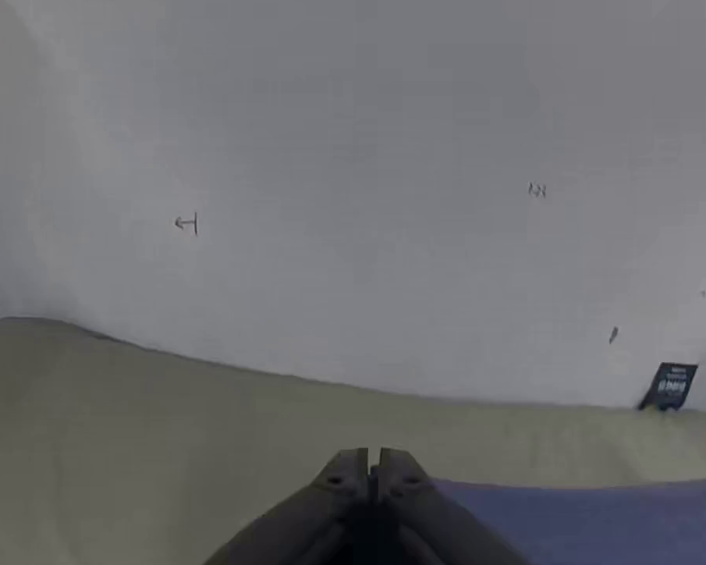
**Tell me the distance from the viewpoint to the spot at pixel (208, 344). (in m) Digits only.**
0.880

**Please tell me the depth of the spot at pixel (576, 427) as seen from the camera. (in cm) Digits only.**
89.4

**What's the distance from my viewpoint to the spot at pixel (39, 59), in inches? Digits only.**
24.6

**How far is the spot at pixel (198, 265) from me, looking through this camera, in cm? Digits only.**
81.1

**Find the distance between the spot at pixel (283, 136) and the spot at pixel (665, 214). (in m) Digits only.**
0.826

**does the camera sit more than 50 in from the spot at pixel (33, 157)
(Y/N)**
N.

